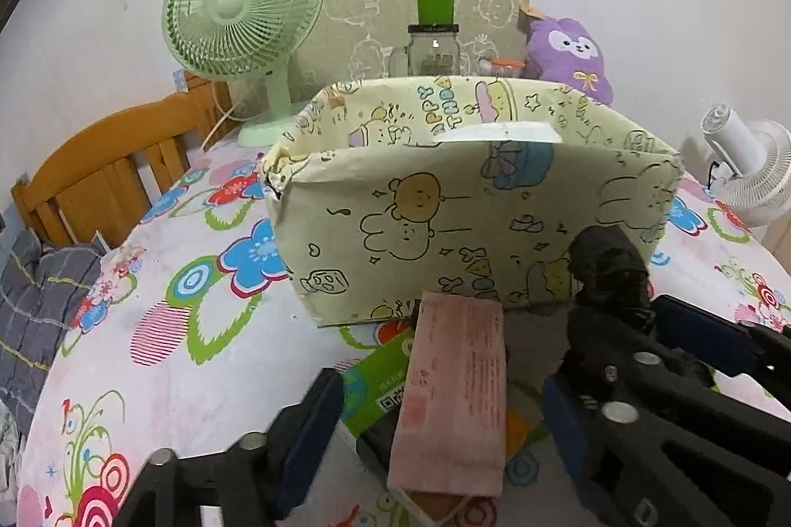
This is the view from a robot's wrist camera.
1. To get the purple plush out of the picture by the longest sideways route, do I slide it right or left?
left
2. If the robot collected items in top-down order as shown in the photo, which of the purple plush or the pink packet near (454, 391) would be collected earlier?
the purple plush
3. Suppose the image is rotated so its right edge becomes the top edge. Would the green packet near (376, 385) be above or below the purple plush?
below
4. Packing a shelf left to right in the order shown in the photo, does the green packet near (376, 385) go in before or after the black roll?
before
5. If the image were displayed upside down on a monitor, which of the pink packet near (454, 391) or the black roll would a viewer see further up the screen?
the pink packet
